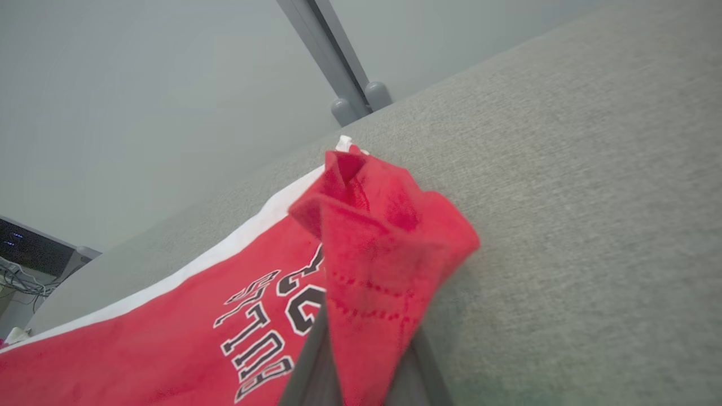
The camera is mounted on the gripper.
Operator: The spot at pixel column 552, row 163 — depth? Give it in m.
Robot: around 0.116m
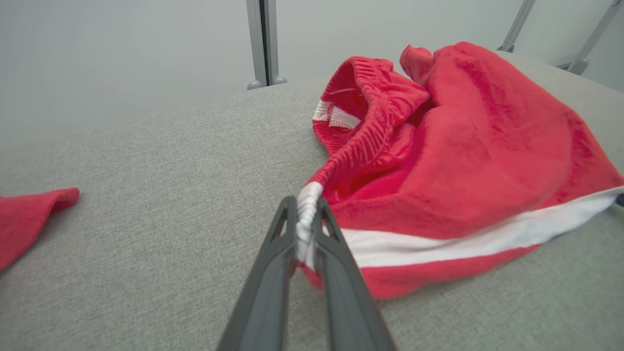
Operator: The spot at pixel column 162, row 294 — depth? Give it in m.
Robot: around 0.129m
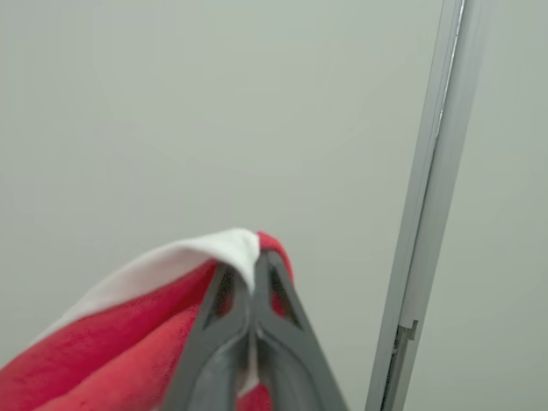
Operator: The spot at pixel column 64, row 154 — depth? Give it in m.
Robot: around 0.566m
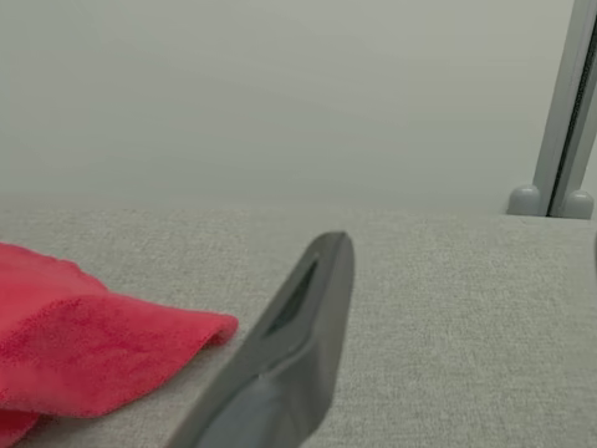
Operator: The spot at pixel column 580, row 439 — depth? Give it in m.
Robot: around 0.225m
